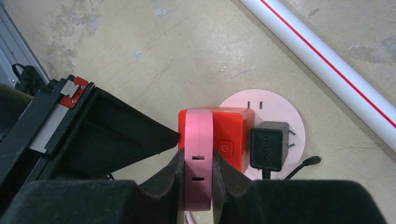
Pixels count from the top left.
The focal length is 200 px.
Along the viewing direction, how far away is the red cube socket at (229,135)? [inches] 6.1
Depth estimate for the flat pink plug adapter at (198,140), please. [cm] 11.5
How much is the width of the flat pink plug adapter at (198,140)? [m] 0.016
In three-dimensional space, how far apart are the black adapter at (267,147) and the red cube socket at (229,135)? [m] 0.034
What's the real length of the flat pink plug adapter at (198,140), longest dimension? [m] 0.060
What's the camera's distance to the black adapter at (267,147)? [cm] 16.2
